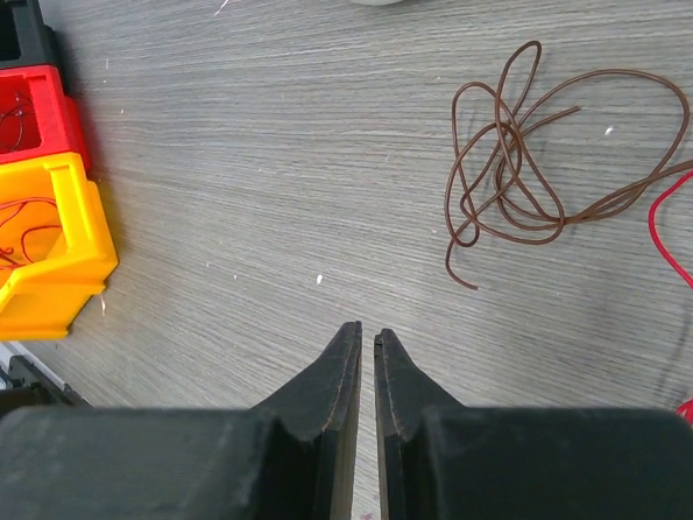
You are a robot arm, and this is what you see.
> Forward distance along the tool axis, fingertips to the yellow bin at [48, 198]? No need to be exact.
10 inches ahead.
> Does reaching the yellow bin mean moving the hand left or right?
Left, I think.
